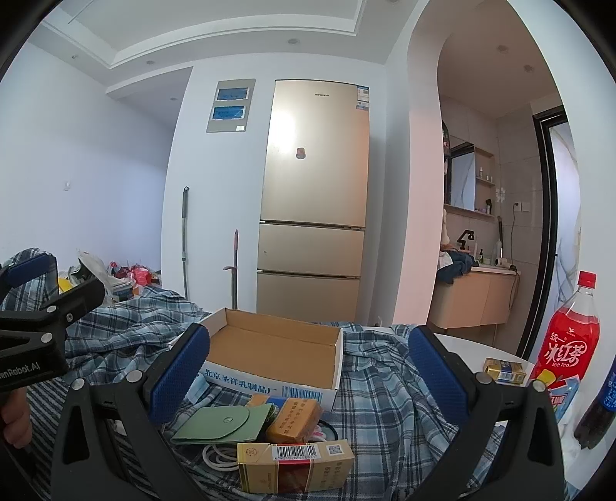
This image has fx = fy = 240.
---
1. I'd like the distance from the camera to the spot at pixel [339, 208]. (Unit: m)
1.13 metres
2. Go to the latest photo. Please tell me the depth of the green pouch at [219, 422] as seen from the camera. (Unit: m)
0.18 metres
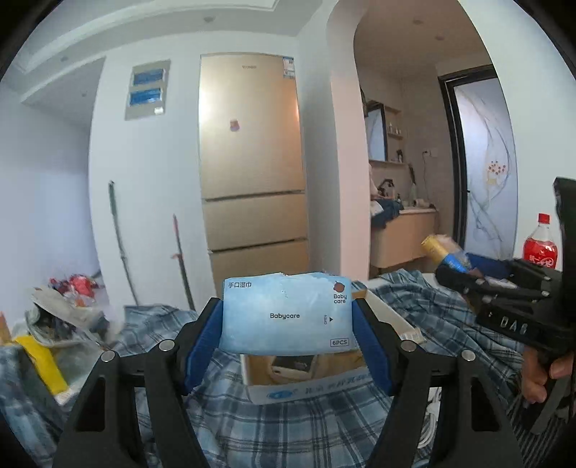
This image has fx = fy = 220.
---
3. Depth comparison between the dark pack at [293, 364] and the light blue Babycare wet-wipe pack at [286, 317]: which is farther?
The dark pack
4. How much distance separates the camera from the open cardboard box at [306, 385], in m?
0.21 metres
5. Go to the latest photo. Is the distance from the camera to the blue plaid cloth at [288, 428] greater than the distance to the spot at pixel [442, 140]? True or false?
False
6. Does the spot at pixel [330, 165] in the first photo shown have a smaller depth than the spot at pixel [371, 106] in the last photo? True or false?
True
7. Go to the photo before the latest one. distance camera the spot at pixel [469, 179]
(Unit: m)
1.60 metres
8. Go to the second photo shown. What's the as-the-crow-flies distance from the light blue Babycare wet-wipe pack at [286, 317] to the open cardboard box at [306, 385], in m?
0.15 metres
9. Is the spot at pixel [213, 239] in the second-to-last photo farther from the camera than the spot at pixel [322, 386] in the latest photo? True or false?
True
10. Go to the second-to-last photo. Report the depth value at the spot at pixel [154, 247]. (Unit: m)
3.06 metres
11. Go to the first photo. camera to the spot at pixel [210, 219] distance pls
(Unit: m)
1.64 metres
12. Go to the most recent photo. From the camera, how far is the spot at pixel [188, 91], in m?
1.21 metres
